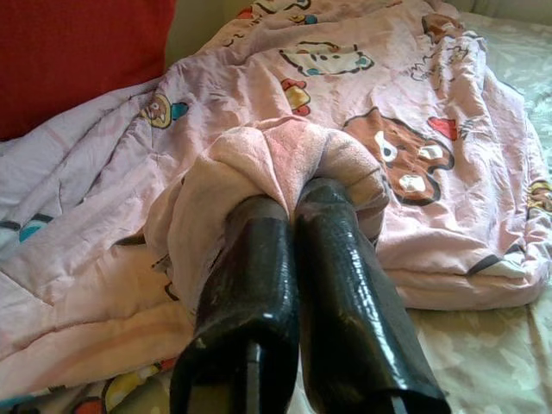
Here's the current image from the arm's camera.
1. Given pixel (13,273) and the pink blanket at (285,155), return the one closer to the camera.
pink blanket at (285,155)
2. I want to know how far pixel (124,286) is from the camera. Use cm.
33.3
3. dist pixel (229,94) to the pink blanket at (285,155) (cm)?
58.5
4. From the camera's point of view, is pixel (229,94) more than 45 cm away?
Yes.
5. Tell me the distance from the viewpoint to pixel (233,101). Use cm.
62.6
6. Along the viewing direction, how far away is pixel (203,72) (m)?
0.676
